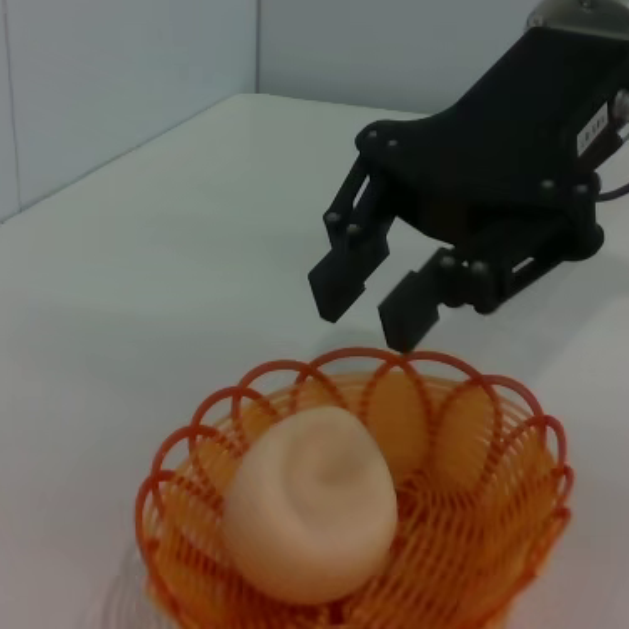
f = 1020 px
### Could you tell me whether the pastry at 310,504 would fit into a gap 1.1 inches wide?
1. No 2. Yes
1

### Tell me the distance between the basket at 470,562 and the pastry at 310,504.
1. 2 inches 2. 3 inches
2

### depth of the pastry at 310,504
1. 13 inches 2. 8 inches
1

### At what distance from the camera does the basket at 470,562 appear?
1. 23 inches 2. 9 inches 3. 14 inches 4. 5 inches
3

